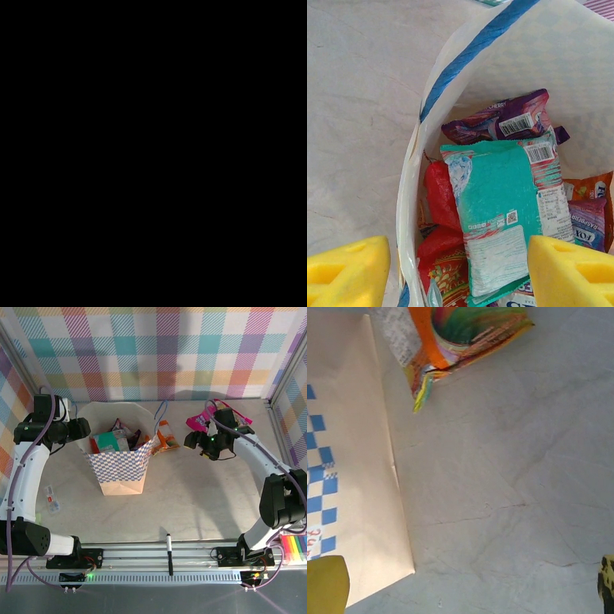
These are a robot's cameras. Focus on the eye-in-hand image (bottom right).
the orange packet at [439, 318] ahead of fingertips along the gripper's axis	160 millimetres.
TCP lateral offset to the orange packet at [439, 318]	Left by 21 millimetres.
